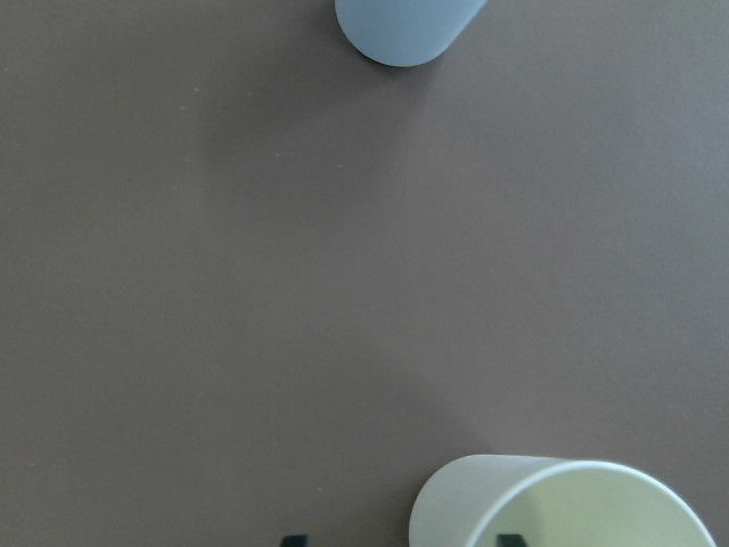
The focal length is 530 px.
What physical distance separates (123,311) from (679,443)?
0.237 m

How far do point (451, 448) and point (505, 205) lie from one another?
10.7 cm

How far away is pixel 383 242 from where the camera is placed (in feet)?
0.737

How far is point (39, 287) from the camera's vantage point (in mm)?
202

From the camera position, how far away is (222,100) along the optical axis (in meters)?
0.226

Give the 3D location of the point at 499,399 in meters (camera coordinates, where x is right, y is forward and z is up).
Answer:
(0.056, 0.220, -0.051)

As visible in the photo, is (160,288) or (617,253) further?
(617,253)

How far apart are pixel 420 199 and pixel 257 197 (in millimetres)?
70

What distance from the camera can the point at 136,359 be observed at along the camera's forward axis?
20.2 centimetres

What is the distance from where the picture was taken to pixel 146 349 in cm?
20.3

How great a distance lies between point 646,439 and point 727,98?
0.572ft

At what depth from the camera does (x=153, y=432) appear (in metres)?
0.198

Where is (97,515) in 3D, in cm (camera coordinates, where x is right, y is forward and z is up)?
(-9.7, 19.1, -8.6)

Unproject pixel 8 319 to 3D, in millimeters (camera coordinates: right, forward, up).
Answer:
(-134, 198, -16)

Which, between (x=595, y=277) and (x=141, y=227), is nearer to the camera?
(x=141, y=227)

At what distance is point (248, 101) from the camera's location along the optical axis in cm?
22.7

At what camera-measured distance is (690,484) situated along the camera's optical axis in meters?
0.225

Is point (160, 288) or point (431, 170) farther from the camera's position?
point (431, 170)

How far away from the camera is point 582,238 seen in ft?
0.783

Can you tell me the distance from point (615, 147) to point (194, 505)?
0.238m

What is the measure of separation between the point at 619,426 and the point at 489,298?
0.077 metres
